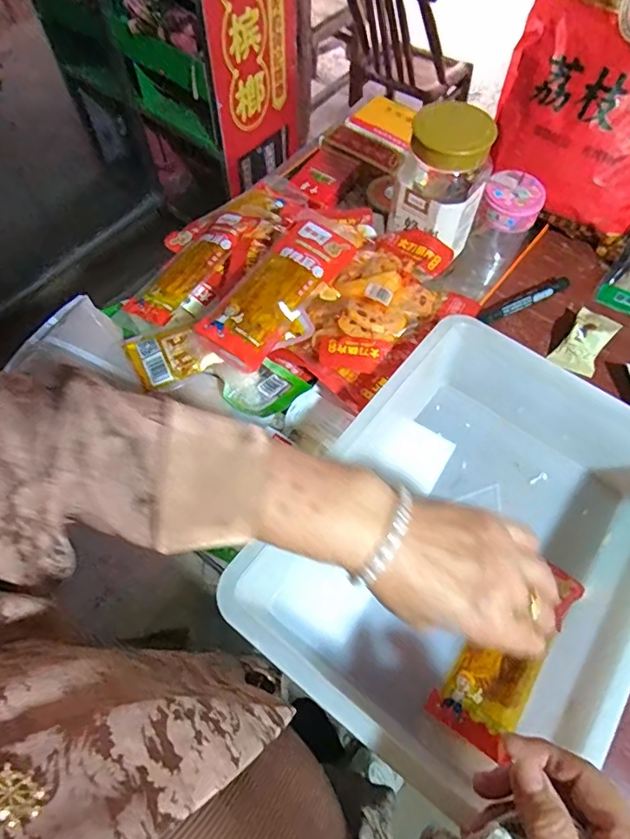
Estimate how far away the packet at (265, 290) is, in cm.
45.7
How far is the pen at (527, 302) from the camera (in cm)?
55.9
